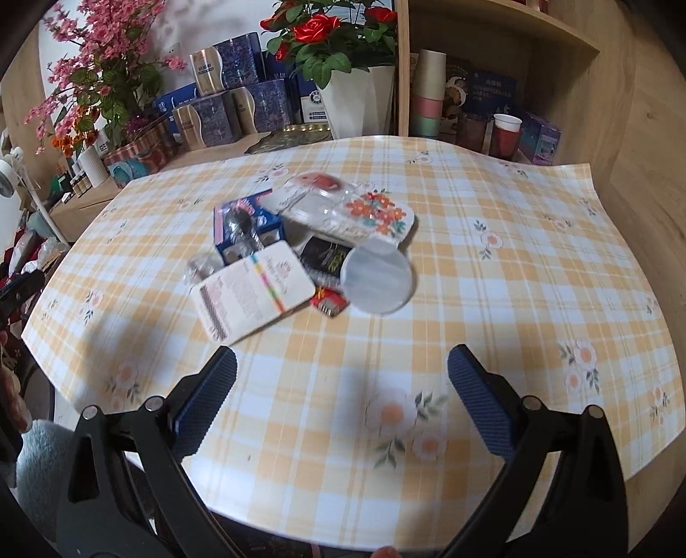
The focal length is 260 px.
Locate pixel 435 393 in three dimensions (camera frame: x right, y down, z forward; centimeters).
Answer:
(7.1, 9.2, 18.3)

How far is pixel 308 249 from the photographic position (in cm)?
26.0

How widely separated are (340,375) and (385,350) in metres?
0.04

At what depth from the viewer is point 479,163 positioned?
16.46 inches

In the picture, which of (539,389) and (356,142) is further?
(356,142)

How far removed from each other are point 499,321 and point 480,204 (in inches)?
7.64

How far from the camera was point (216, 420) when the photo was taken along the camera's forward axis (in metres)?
0.17

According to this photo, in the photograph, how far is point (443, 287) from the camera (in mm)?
249

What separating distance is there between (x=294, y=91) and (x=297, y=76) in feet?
0.16

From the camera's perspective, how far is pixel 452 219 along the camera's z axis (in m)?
0.32

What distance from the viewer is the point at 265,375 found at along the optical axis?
20.2cm

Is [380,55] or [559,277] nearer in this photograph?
[559,277]

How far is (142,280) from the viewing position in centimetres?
28.5

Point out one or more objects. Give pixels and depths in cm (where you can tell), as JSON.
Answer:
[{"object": "white card", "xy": [253, 292], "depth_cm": 23.1}, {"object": "round white lid", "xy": [377, 277], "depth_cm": 23.2}, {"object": "blue box", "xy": [268, 219], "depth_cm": 27.3}, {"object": "checked tablecloth", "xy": [493, 301], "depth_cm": 23.3}, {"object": "flowered clear packet", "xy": [356, 206]}, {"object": "small red wrapper", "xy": [328, 301], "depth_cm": 23.9}]

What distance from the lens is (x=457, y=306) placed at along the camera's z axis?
23.3cm

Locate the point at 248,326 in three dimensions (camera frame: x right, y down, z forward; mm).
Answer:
(-84, 45, 221)

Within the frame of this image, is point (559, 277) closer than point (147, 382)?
No

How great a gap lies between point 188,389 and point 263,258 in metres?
0.19
